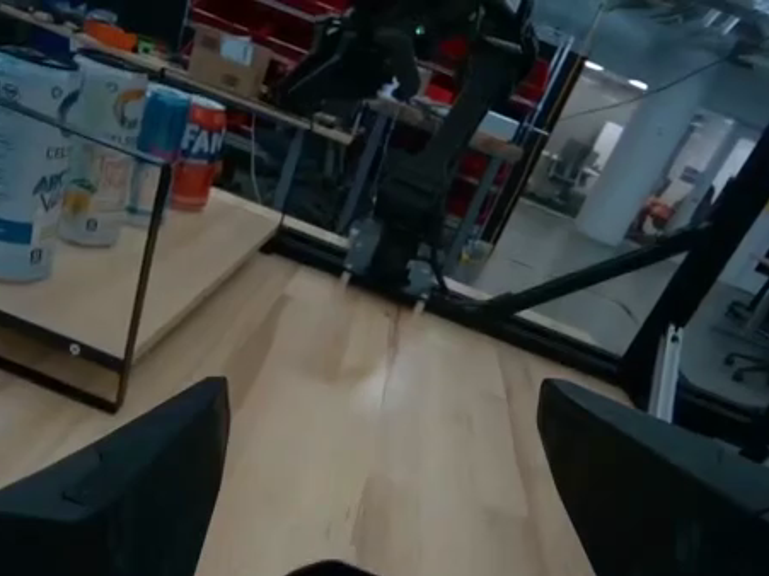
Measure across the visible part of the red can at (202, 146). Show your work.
Physical size ≈ 12.4 cm
Endpoints: (187, 209), (213, 101)
Size in pixels = √((213 - 187)² + (209 - 101)²) = 111 px
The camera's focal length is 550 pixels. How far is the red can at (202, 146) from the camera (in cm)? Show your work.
Distance from the camera = focal length · physical size / size in pixels = 550 · 12.4 / 111 = 61.4 cm
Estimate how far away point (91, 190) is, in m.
0.454
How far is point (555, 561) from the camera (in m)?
0.400
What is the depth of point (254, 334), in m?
0.537
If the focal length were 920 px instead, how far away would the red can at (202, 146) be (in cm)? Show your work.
Distance from the camera = focal length · physical size / size in pixels = 920 · 12.4 / 111 = 102.8 cm
